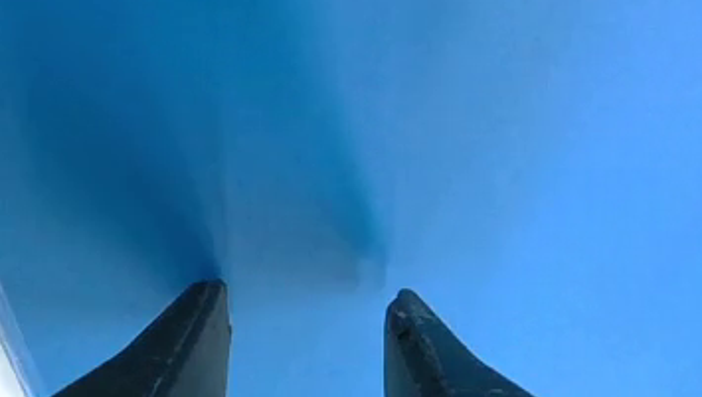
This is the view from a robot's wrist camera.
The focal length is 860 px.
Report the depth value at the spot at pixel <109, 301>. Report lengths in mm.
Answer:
154
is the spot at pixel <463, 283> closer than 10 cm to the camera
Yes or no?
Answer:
no
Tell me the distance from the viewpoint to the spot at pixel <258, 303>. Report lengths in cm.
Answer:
16.2
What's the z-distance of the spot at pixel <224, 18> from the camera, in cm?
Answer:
13.4
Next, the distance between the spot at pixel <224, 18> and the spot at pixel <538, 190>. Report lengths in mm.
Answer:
70
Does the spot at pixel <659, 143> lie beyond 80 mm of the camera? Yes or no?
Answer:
yes
